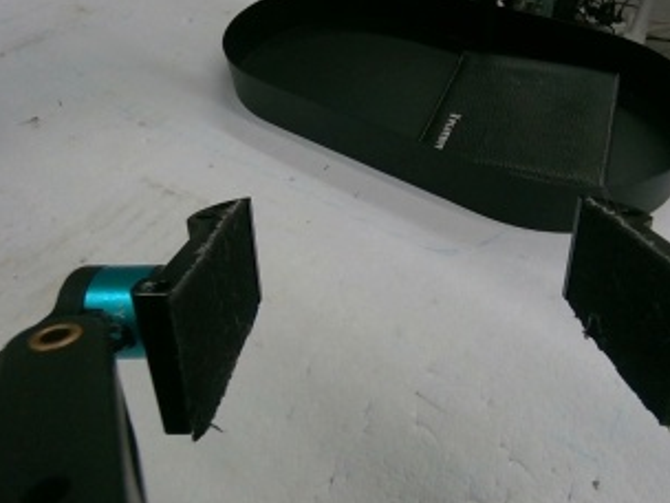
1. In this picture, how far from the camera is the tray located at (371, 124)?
23.9 cm
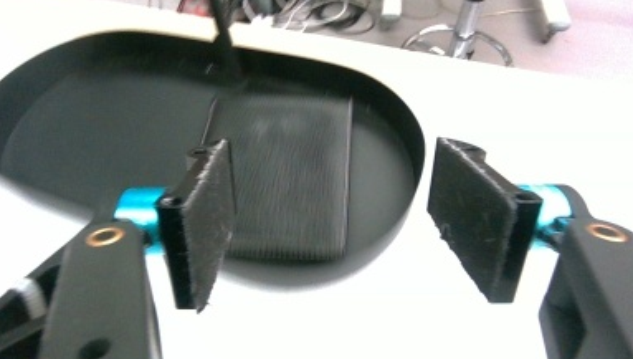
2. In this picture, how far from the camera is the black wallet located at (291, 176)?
20.8 cm
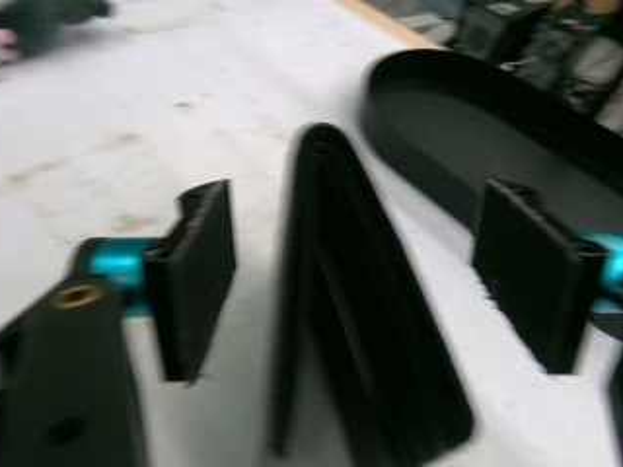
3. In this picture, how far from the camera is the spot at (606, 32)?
152.6 cm
